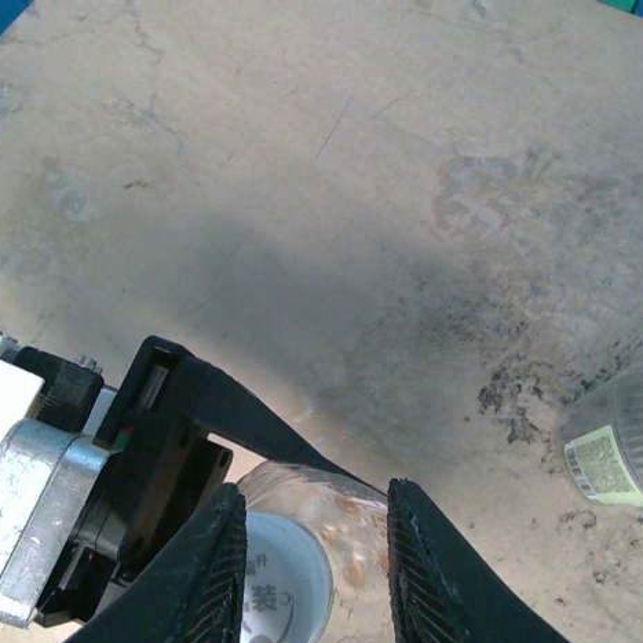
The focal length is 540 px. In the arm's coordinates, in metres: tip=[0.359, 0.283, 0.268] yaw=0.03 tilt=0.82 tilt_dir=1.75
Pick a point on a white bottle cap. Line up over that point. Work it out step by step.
White bottle cap: at (289, 585)
Spot straight below the gripper: (365, 509)
Offset right in the picture ≈ -0.010 m
Offset up in the picture ≈ -0.016 m
Picture right, in the arm's axes = (cos(yaw), sin(yaw)) = (cos(0.03), sin(0.03)) = (1.000, 0.030)
Picture up, in the arm's axes = (-sin(yaw), cos(yaw)) = (-0.030, 1.000)
Move = offset right × picture right + offset up × picture up = -0.010 × (1.000, 0.030) + (-0.016) × (-0.030, 1.000) = (-0.010, -0.016) m
New position = tip + move = (0.359, 0.283) + (-0.010, -0.016) = (0.349, 0.267) m
Distance to move = √((-0.010)² + (-0.016)²) = 0.019 m
Lined up to begin with (within 0.02 m)? 0.019 < 0.02, so yes
